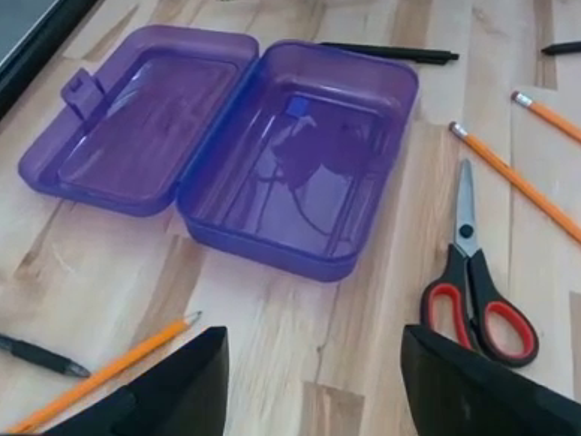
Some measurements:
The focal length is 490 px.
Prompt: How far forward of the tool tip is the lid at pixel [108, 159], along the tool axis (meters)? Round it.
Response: Estimated 0.32 m.

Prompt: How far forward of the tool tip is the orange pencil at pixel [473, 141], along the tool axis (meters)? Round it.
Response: Estimated 0.34 m.

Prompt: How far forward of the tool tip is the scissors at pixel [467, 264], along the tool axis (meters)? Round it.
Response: Estimated 0.24 m.

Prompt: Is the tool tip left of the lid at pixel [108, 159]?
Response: No

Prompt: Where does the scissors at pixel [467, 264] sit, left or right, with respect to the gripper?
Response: Should be right.

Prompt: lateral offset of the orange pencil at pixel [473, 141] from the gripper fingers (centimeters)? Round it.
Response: Around 16 cm to the right.

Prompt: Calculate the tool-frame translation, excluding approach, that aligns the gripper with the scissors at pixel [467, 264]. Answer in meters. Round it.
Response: It's 0.13 m to the right and 0.07 m down in the gripper's frame.

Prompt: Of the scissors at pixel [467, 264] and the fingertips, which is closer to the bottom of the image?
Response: The fingertips are nearer the bottom of the image than the scissors at pixel [467, 264].

